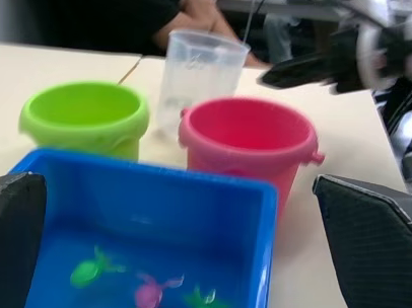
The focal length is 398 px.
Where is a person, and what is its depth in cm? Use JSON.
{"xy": [129, 4], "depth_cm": 87.7}
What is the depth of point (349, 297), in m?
0.09
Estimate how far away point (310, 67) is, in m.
0.41
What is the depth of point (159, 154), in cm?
46.4
